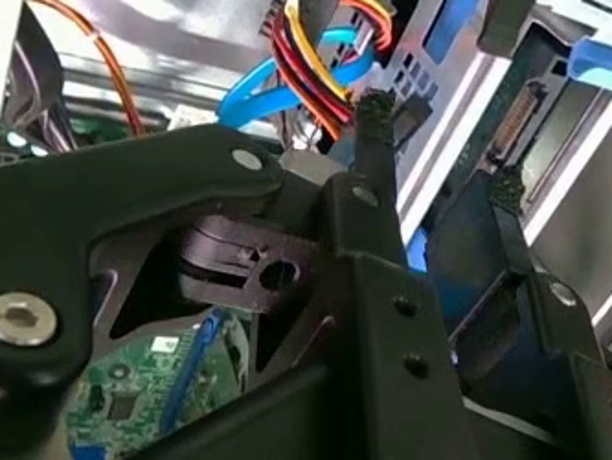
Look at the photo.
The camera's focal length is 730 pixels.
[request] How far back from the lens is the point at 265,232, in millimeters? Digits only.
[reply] 105
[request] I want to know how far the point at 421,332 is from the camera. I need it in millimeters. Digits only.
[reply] 87
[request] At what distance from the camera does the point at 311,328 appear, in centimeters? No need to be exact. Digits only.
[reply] 10
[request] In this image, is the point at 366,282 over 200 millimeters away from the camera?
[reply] No.
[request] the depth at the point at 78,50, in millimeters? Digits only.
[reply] 305
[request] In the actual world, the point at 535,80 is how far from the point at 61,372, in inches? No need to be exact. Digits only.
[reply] 6
